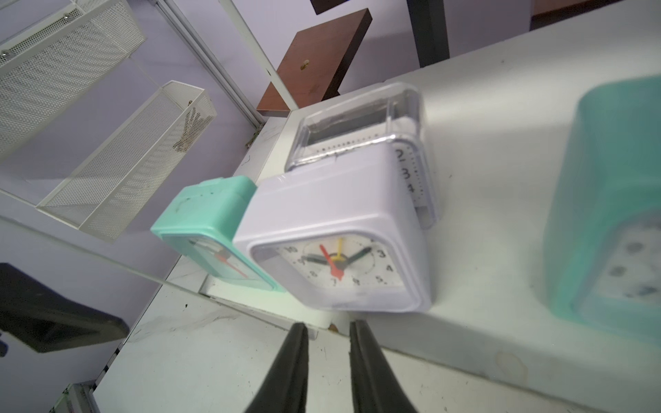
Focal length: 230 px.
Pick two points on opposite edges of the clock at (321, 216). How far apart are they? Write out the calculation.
Real span: about 6.4 cm
Edges: (305, 165), (352, 310)
Span in the image = sqrt((352 - 305)^2 + (310 - 165)^2) = 152 px
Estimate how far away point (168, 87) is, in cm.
53.3
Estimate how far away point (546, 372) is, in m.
0.072
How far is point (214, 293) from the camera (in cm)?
16.4
